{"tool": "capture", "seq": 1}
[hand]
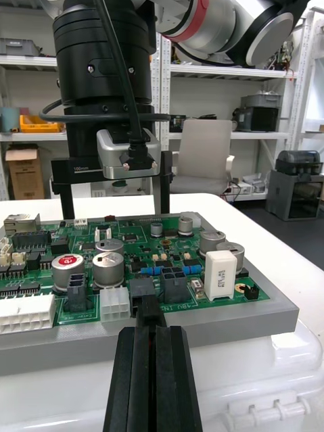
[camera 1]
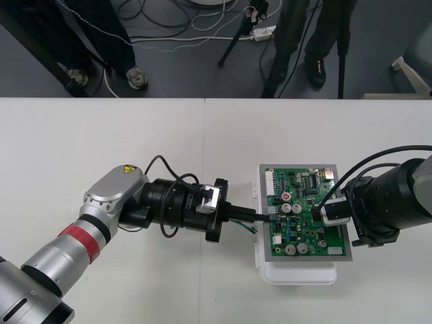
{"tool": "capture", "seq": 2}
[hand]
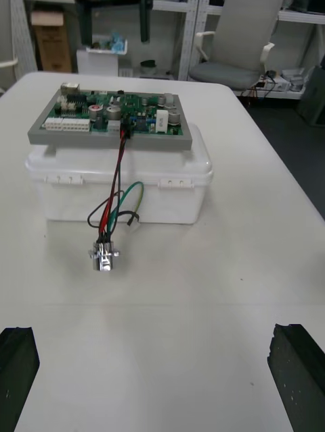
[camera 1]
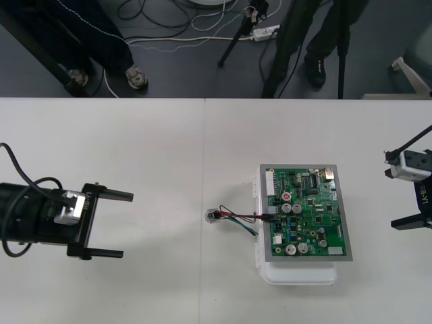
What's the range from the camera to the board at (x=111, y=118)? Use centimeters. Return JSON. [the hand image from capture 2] {"answer_cm": 34.1}
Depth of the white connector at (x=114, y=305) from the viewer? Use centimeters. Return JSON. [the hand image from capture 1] {"answer_cm": 13.1}
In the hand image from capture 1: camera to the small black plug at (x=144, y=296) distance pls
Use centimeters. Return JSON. {"answer_cm": 13.2}
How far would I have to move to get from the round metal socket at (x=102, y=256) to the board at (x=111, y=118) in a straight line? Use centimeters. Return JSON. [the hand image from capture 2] {"answer_cm": 17.8}
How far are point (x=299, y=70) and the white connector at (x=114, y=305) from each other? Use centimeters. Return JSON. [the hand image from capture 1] {"answer_cm": 331.6}
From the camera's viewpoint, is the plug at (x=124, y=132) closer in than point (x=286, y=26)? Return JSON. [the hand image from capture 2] {"answer": true}
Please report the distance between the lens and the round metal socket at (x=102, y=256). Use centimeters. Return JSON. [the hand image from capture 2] {"answer_cm": 28.9}
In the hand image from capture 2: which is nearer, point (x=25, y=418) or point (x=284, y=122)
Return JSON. {"answer": "point (x=25, y=418)"}
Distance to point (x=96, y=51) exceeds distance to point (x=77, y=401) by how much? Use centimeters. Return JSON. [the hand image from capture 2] {"answer_cm": 208.4}
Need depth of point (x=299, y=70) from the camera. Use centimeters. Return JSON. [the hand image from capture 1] {"answer_cm": 269.7}
